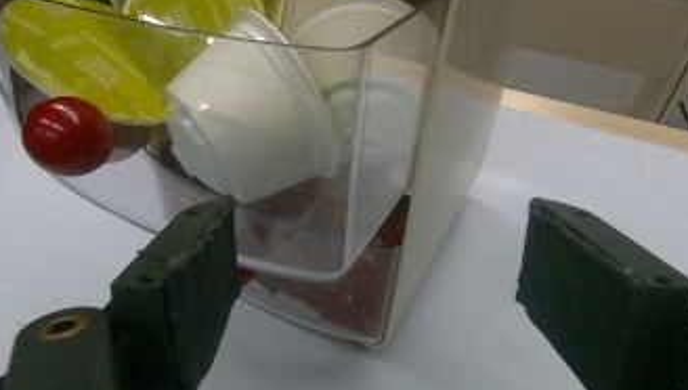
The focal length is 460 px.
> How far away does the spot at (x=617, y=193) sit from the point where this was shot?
Around 329 millimetres
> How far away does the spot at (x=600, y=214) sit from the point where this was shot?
Around 309 millimetres
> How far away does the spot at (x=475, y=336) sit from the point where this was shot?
Around 226 millimetres
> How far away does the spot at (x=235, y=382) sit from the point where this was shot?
Around 199 millimetres
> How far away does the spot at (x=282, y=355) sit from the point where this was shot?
Around 211 millimetres
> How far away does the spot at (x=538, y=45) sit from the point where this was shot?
Around 1531 millimetres
